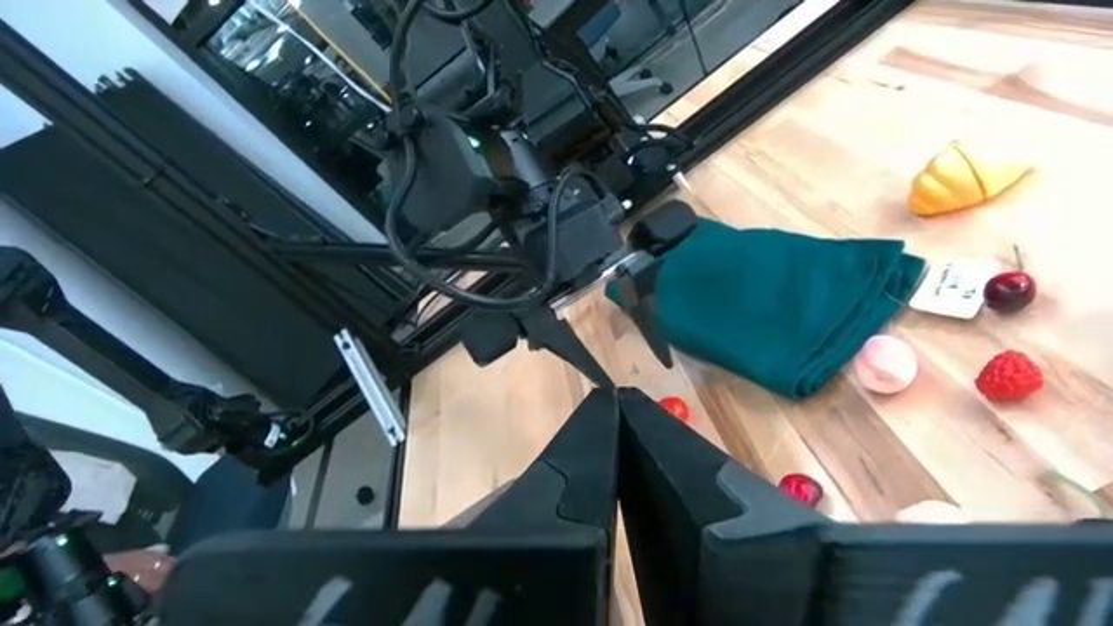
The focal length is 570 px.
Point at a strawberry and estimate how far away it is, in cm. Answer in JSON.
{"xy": [1011, 379], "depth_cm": 28.1}
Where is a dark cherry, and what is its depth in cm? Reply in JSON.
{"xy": [1011, 287], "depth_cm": 30.9}
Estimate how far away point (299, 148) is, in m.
3.338
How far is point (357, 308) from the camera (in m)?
0.691
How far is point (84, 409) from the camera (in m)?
1.872
